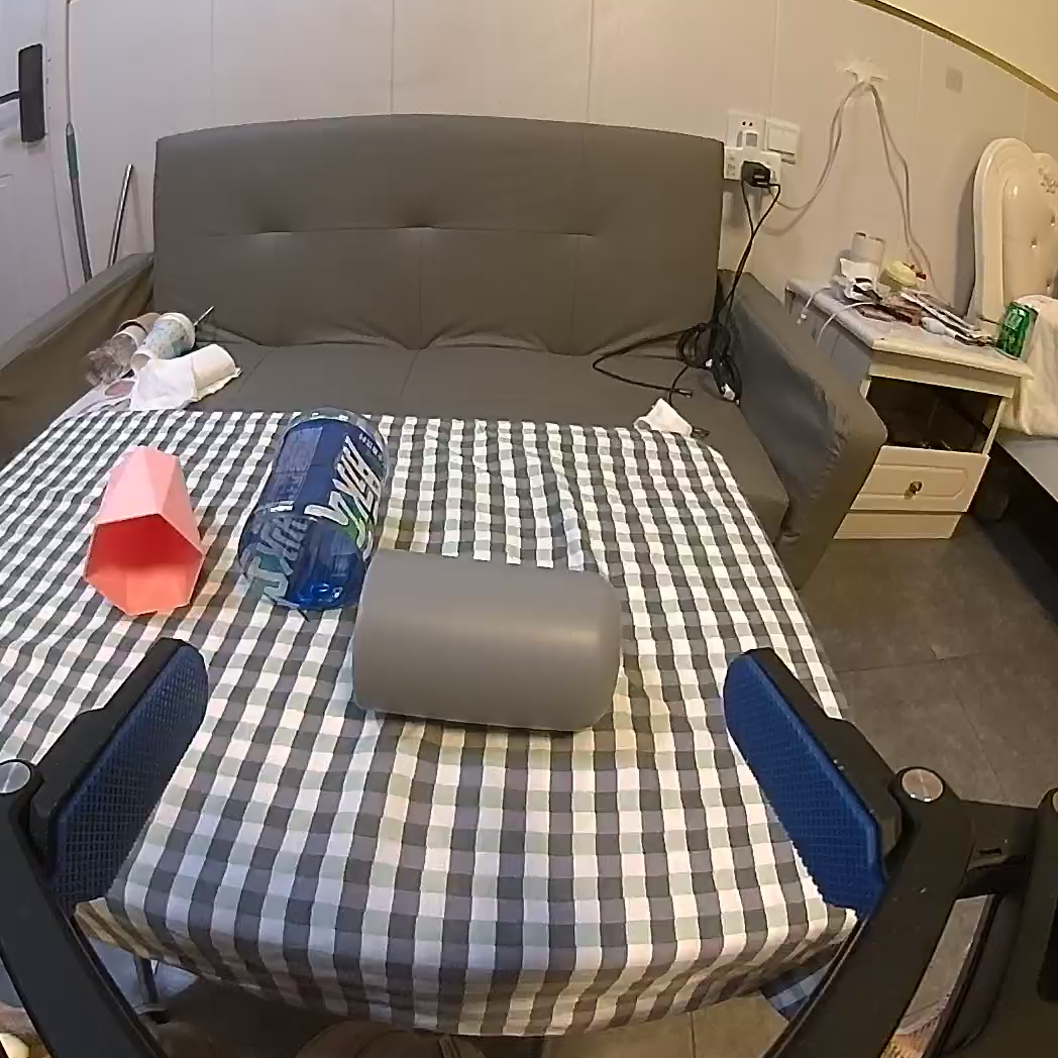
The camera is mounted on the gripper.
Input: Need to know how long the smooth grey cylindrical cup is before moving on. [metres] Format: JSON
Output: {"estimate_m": 0.102}
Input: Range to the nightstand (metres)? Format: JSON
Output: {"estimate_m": 0.930}
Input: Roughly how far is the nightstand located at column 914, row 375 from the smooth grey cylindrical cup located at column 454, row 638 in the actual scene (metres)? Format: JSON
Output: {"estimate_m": 1.113}
